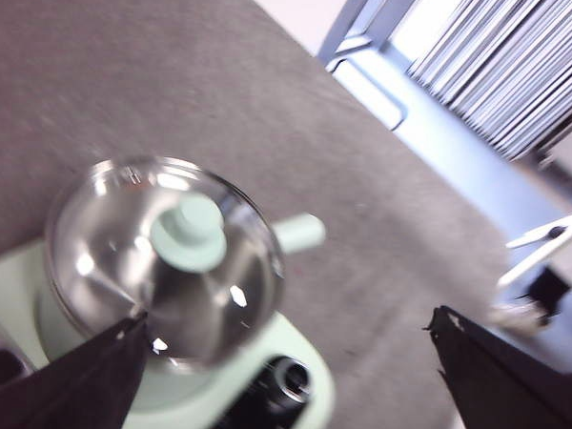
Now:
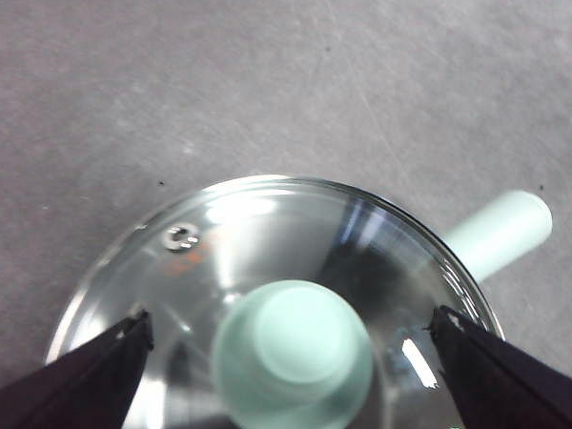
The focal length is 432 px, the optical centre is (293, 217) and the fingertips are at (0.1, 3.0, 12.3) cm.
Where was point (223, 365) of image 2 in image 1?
[156, 230]
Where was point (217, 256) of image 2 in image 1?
[148, 193]
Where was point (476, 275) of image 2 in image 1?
[282, 250]
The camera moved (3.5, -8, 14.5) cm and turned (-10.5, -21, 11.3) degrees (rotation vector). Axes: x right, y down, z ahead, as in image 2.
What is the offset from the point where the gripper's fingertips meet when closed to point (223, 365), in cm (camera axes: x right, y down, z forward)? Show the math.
In image 1: (156, 230)
Lens distortion: small
Corrected for the turn = (156, 230) rotated by (10.5, 21, -11.3) degrees = (315, 161)
Shift in y = 161 - 365 = -204 px
Pixels from centre = 161 - 217 = -56 px
Depth = (focal length * move down - pixels from centre * move ahead) / shift = (432 * (-8) - (-56) * 14.5) / (-204) = (-3456 - (-812)) / (-204) = -2644 / (-204) = 13.0 cm
Right of the camera = (x - centre x) * depth / focal length = (223 - 293) * 13.0 / 432 = -2.1 cm
Down from the camera = (y - centre y) * depth / focal length = (365 - 217) * 13.0 / 432 = 4.5 cm
Offset = (right, down, depth) - fingertips = (-2.1, 4.5, 13.0) - (0.1, 3.0, 12.3) = (-2.2, 1.5, 0.7) cm
Would closing now pinch that exact spot? maybe
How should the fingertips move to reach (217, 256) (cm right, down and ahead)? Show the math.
In image 1: (148, 193)
Lens distortion: small
Corrected for the turn = (148, 193) rotated by (10.5, 21, -11.3) degrees = (300, 128)
Shift in y = 128 - 256 = -128 px
Pixels from centre = 128 - 217 = -89 px
Depth = (focal length * move down - pixels from centre * move ahead) / shift = (432 * (-8) - (-89) * 14.5) / (-128) = (-3456 - (-1290.5)) / (-128) = -2165.5 / (-128) = 16.9 cm
Right of the camera = (x - centre x) * depth / focal length = (217 - 293) * 16.9 / 432 = -3.0 cm
Down from the camera = (y - centre y) * depth / focal length = (256 - 217) * 16.9 / 432 = 1.5 cm
Offset = (right, down, depth) - fingertips = (-3.0, 1.5, 16.9) - (0.1, 3.0, 12.3) = (-3.1, -1.5, 4.6) cm
Would closing now pinch that exact spot? no
